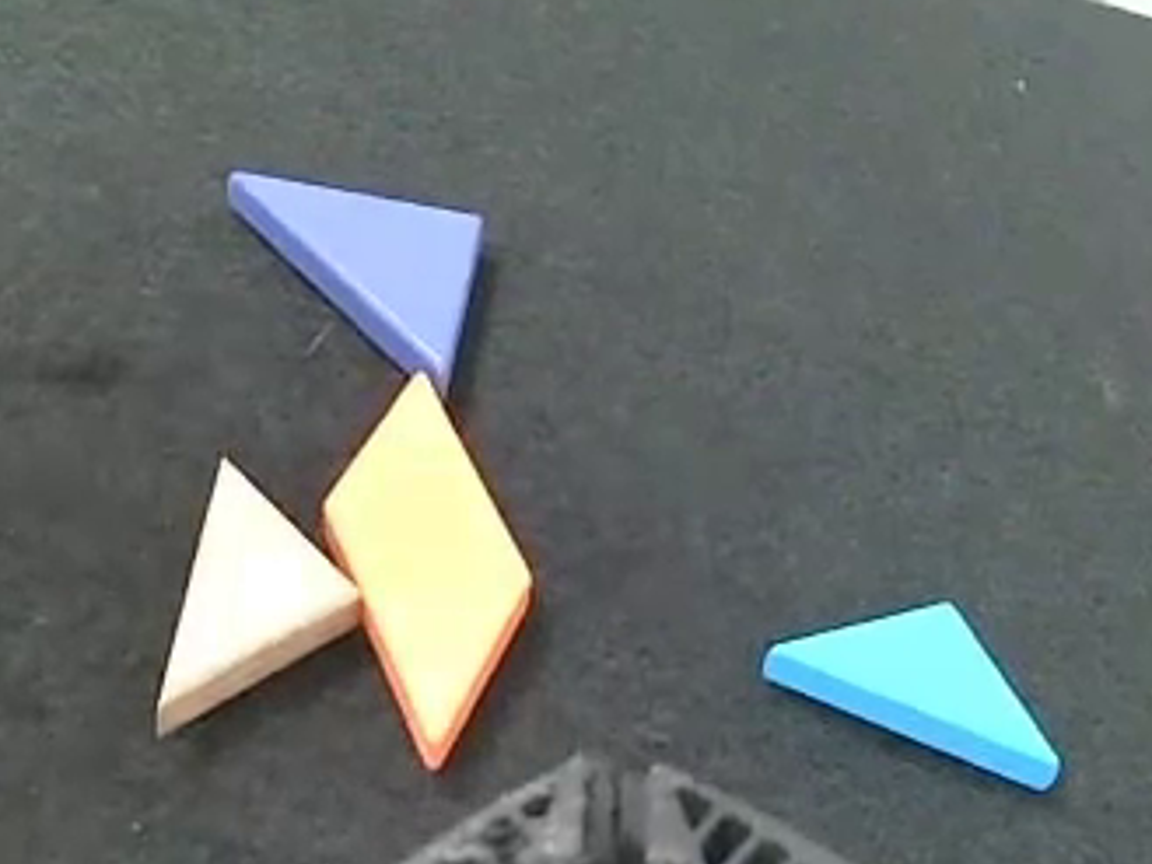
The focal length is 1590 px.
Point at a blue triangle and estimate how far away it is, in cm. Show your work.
Pixel: (915, 694)
Endpoints: (903, 736), (955, 609)
Apparent size = √((955 - 903)² + (736 - 609)²) = 137 px
Actual size ≈ 2.3 cm
Depth = focal length · actual size / apparent size = 1590 · 2.3 / 137 = 26.7 cm
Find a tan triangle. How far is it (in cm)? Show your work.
Pixel: (253, 603)
Endpoints: (187, 594), (343, 636)
Apparent size = √((343 - 187)² + (636 - 594)²) = 162 px
Actual size ≈ 2.3 cm
Depth = focal length · actual size / apparent size = 1590 · 2.3 / 162 = 22.6 cm
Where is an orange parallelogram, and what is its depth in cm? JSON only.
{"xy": [432, 568], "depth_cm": 24.8}
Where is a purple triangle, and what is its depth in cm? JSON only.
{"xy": [372, 253], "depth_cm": 29.5}
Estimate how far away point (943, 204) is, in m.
0.36
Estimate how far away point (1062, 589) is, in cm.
28.7
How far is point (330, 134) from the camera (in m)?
0.33
